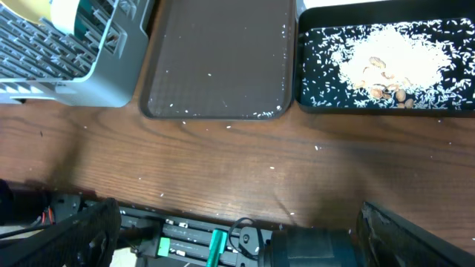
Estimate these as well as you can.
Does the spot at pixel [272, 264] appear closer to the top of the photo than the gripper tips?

no

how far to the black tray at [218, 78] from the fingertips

39 cm

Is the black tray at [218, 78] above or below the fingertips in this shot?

above

